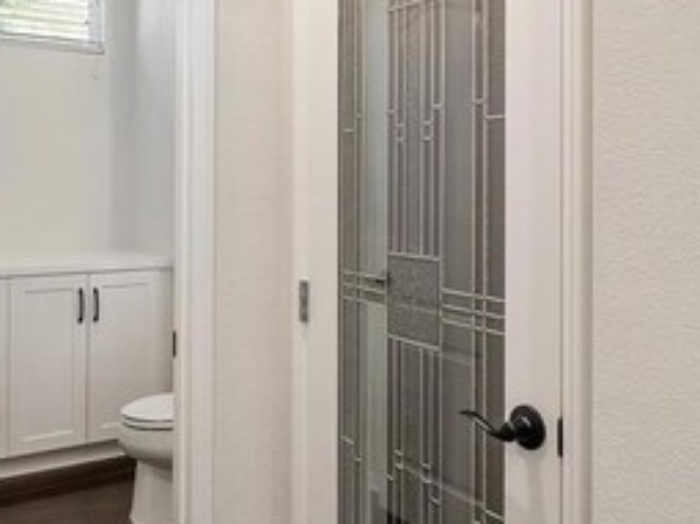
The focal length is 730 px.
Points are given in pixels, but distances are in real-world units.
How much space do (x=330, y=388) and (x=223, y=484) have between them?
1.21 feet

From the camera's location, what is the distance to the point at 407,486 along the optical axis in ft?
5.28

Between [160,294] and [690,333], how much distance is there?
3025mm

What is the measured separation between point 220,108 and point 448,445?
940 mm

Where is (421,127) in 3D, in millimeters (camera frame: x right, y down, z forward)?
(143, -281, 1488)

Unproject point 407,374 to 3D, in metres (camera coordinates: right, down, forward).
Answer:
(0.12, 0.23, 1.58)

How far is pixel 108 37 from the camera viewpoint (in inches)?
153

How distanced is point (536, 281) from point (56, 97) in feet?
10.7

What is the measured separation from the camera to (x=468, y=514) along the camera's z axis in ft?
4.79

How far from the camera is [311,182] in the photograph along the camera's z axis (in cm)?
180

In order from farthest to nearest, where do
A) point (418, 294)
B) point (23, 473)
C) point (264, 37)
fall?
point (23, 473) → point (264, 37) → point (418, 294)

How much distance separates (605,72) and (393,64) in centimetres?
59

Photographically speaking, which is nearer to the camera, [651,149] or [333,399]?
[651,149]

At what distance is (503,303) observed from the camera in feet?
4.35

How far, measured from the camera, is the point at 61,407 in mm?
3440

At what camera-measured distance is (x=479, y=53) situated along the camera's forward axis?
1340mm

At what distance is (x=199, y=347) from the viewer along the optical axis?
1785 mm

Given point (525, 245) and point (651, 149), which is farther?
point (525, 245)

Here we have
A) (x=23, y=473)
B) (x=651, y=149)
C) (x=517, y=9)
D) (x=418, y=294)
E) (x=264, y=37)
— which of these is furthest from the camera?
(x=23, y=473)

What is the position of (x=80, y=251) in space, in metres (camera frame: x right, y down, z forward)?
(-1.45, -0.07, 3.87)

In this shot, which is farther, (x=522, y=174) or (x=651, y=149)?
(x=522, y=174)

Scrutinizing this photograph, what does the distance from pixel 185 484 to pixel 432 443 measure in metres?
0.65

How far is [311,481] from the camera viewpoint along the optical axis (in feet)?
6.16
